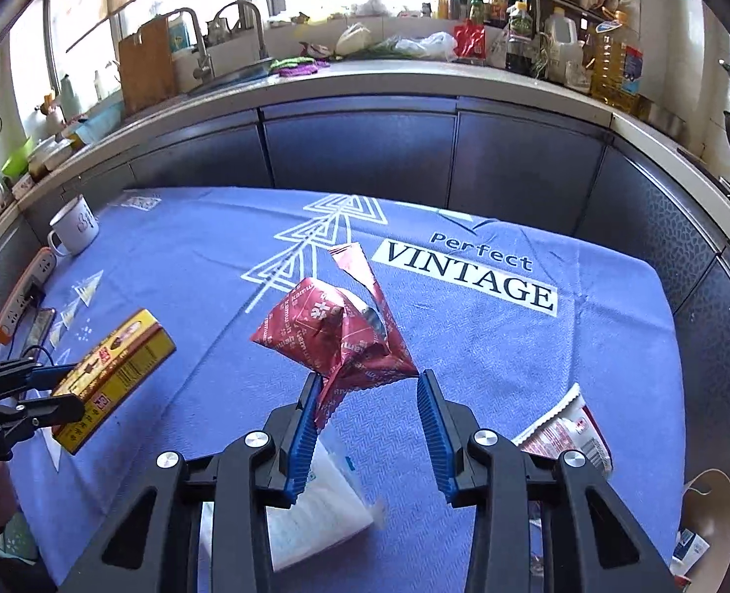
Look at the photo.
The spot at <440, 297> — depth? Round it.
Its depth is about 24 centimeters.
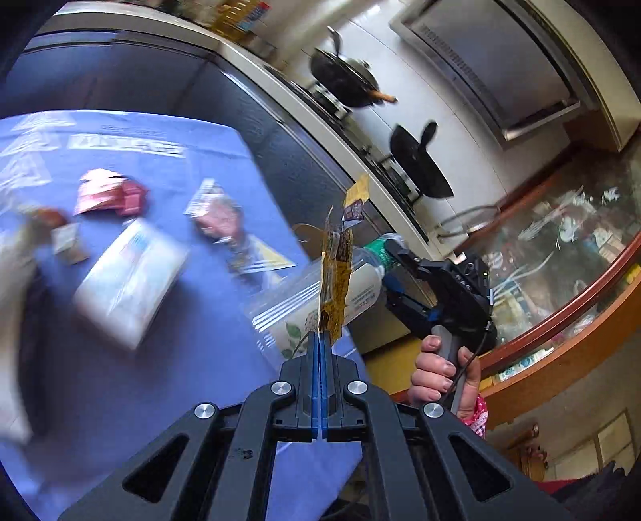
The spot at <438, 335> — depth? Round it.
Its depth is about 23 centimeters.
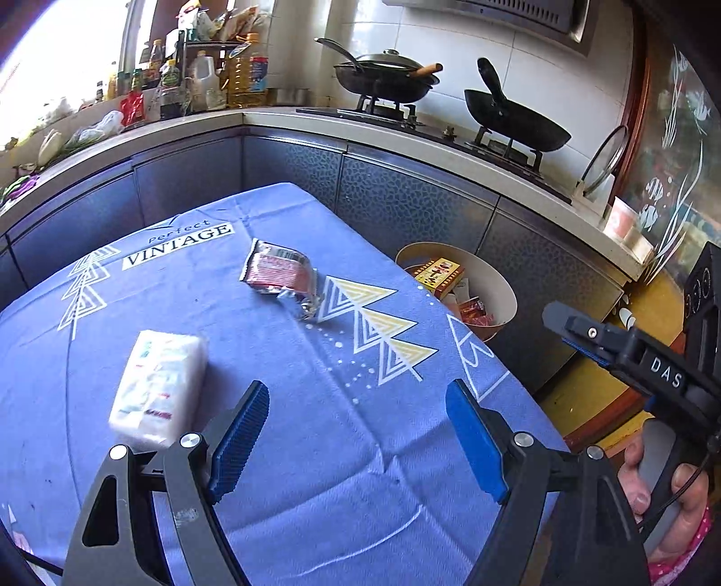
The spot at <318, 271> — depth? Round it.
Its depth is about 31 centimeters.
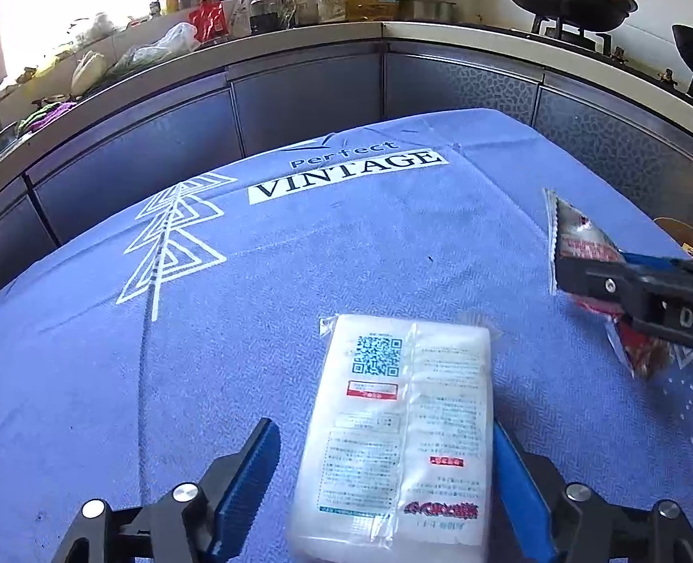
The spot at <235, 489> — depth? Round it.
Its depth is about 7 centimeters.
